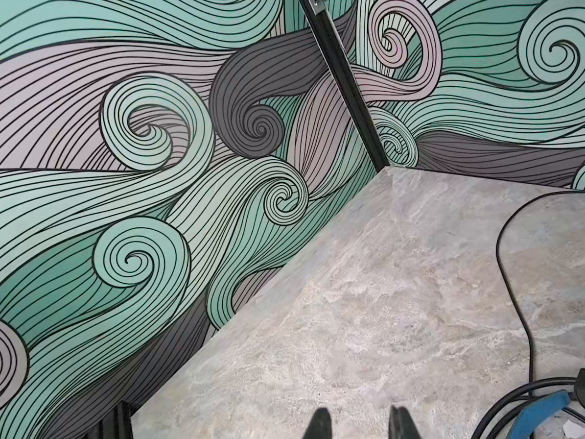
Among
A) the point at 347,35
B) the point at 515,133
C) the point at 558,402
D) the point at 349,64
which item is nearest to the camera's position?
the point at 558,402

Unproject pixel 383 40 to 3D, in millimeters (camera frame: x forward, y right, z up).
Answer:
(620, 176, 318)

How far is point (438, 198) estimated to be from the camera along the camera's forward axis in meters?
0.598

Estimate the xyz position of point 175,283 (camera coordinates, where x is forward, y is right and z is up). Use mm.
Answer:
(703, -220, -119)

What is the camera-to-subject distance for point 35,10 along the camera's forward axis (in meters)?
0.553

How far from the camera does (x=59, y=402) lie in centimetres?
65.8

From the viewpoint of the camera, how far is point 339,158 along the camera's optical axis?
810 mm

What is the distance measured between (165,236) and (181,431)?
0.315 metres

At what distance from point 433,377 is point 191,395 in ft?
1.374

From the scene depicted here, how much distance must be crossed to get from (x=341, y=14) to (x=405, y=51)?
0.527 feet

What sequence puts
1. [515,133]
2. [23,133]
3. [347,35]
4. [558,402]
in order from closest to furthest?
1. [558,402]
2. [515,133]
3. [23,133]
4. [347,35]

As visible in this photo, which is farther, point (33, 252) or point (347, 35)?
point (347, 35)

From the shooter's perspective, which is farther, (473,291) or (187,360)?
(187,360)

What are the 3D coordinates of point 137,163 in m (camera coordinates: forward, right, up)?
(0.638, -0.256, 0.088)

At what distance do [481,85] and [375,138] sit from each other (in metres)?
0.326

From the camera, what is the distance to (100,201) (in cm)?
62.7

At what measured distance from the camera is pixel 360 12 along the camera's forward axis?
62.4 centimetres

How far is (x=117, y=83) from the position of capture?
60.6 cm

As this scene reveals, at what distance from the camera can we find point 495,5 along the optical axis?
0.420 m

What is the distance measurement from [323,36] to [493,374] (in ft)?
2.211

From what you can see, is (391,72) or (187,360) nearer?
(391,72)

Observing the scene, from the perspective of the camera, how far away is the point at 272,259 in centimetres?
78.3

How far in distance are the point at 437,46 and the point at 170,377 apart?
2.567 feet
